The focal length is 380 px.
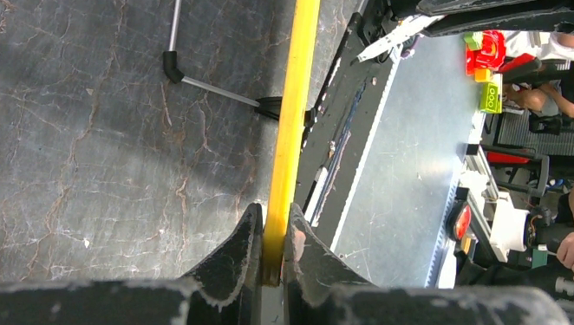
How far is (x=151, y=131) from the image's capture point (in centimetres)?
29.0

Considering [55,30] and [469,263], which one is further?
[469,263]

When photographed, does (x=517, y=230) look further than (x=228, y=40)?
Yes

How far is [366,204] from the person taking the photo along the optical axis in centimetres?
54.4

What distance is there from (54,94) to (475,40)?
826mm

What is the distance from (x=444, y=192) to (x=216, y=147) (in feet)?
1.924

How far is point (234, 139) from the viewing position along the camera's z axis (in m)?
0.354

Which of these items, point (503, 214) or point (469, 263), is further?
point (503, 214)

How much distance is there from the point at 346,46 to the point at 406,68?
0.582 feet

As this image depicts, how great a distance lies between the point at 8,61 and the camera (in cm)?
21.8

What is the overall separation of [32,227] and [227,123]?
0.574 ft

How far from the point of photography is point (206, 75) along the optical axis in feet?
1.070

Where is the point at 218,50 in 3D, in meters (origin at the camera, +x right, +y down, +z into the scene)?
(-0.062, -0.100, 0.334)

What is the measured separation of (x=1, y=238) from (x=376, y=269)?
1.605 ft

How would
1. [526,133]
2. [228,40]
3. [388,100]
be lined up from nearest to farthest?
[228,40], [388,100], [526,133]

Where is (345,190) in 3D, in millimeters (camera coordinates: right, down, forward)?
(77, 37, 497)

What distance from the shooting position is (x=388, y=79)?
0.571 meters

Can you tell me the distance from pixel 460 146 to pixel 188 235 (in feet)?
2.308

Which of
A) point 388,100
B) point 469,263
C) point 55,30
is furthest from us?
point 469,263

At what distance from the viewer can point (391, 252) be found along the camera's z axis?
2.009 feet

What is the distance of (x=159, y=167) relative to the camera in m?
0.297

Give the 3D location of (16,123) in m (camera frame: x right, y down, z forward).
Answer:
(-0.166, -0.024, 0.223)

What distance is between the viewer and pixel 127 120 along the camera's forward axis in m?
0.276
